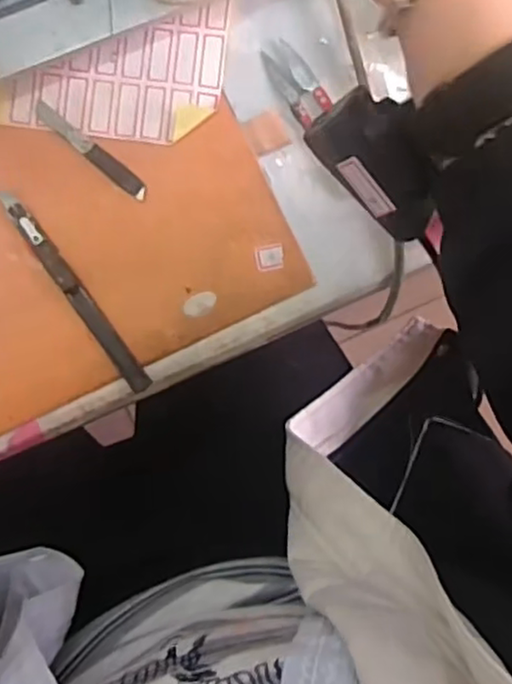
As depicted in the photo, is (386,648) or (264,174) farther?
(264,174)

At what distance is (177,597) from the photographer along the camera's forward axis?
1.323 ft

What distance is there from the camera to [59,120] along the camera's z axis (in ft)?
1.296

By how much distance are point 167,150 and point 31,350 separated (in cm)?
13.8

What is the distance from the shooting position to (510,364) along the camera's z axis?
0.916 feet

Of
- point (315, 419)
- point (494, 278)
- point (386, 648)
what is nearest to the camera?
point (386, 648)

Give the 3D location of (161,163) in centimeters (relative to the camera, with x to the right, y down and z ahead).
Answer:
(-5.5, -10.3, 39.2)

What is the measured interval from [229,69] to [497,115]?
0.189m

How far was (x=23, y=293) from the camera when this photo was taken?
38.3 centimetres

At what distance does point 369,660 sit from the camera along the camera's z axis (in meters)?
0.248

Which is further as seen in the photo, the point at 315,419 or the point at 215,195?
the point at 315,419

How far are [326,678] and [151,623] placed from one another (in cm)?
17.1

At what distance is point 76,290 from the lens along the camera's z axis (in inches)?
15.12

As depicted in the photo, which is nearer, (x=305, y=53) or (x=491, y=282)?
(x=491, y=282)

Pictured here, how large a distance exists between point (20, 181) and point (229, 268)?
12.9 centimetres

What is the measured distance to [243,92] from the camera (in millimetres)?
400

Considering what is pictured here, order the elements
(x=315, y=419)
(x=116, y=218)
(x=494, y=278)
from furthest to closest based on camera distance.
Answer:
(x=315, y=419) → (x=116, y=218) → (x=494, y=278)

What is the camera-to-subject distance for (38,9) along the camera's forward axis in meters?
0.380

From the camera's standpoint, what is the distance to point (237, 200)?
0.392 m

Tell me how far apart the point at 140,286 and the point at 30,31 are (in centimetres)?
15.1

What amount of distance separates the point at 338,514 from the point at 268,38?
0.928 ft

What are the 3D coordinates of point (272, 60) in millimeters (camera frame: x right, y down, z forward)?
(10, -165, 402)

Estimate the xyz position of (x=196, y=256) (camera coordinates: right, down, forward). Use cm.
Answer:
(-3.4, -4.9, 39.1)
